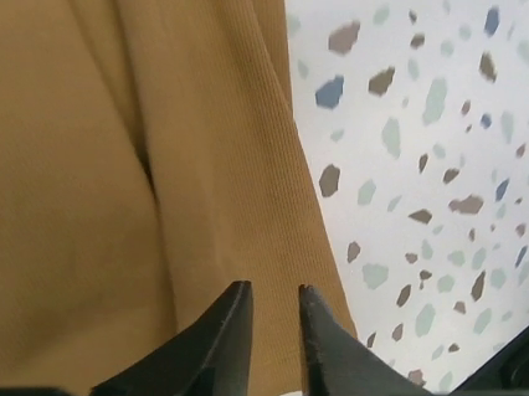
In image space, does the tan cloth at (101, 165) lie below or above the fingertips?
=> above
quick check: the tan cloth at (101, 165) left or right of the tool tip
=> left
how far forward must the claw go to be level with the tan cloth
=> 3.9 cm
